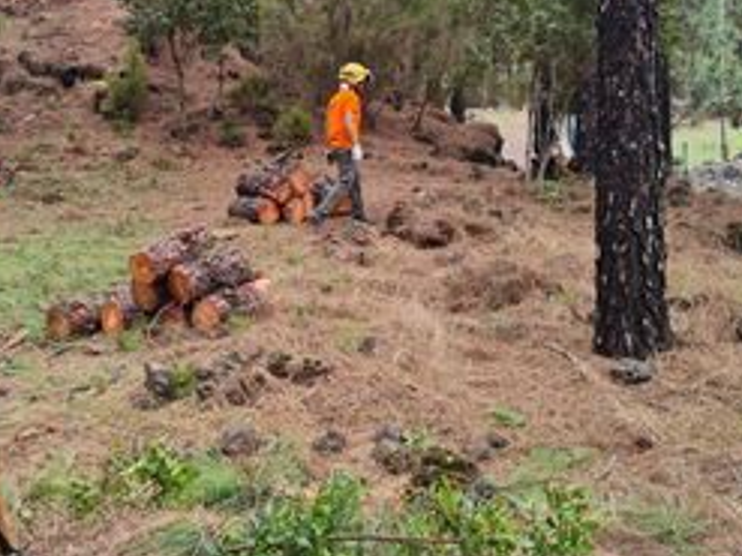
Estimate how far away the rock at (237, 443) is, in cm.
441.0
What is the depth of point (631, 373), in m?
5.47
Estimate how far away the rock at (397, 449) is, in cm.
424.6
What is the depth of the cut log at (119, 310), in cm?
649.6
